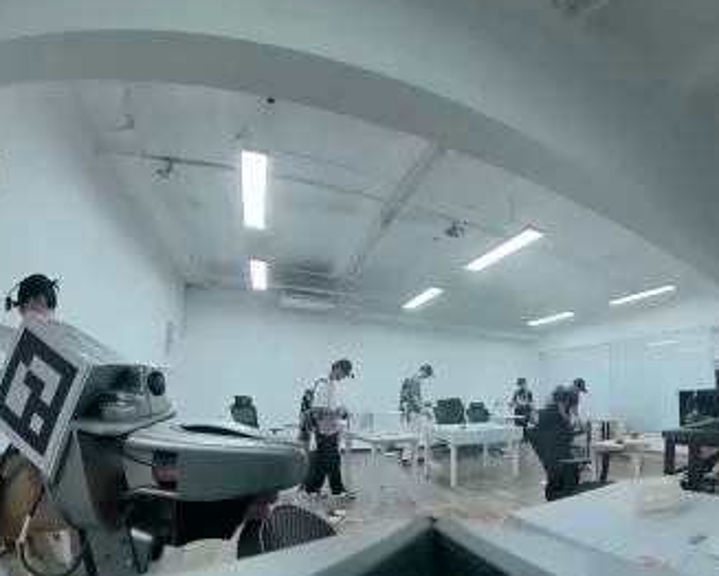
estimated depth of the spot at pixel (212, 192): 12 feet
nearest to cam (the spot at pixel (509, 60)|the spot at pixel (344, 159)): The spot at pixel (509, 60)
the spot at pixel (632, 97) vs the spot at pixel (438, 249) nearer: The spot at pixel (632, 97)
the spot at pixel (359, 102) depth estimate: 4 feet
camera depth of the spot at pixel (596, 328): 17 feet
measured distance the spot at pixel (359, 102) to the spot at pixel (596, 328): 20 feet
